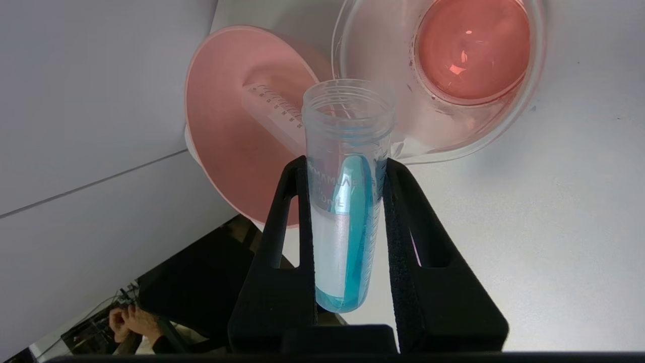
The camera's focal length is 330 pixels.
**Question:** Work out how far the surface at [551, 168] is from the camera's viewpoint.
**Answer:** Approx. 8.2 inches

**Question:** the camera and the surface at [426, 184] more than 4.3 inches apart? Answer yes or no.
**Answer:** Yes

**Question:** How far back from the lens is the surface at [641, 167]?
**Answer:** Approx. 7.2 inches

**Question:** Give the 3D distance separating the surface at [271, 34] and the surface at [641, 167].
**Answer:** Approx. 8.9 inches

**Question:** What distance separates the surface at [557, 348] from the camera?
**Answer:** Approx. 9.9 inches

